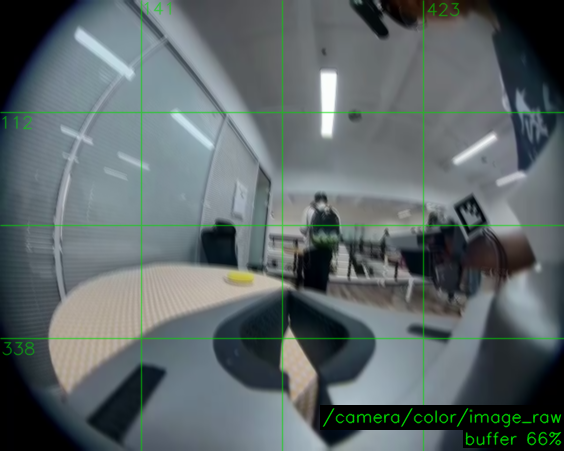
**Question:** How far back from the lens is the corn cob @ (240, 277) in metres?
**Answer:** About 0.676 m

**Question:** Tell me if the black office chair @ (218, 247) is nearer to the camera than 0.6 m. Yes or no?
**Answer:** No

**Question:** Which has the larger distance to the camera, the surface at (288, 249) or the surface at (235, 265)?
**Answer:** The surface at (288, 249)

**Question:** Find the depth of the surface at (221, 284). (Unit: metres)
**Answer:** About 0.607 m

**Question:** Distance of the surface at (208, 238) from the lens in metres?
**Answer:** About 1.142 m

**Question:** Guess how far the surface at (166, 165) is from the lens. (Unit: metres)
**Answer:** About 0.753 m

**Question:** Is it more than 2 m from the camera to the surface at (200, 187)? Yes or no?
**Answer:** No

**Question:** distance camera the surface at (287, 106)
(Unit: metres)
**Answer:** About 2.077 m

